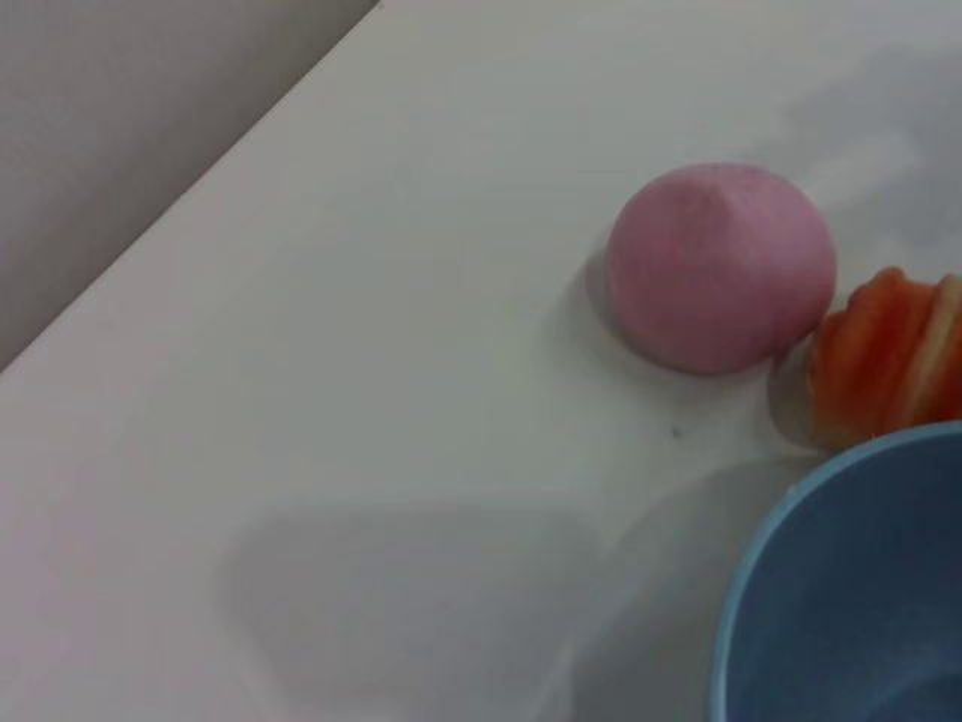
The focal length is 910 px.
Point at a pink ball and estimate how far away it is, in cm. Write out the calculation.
Location: (719, 248)
Edges: (608, 268), (834, 268)
Apparent size = 834 - 608 = 226 px
Physical size ~ 6.4 cm
Distance = focal length * physical size / apparent size = 910 * 6.4 / 226 = 25.8 cm
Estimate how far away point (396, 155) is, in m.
0.34
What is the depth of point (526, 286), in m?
0.31
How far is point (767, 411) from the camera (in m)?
0.28
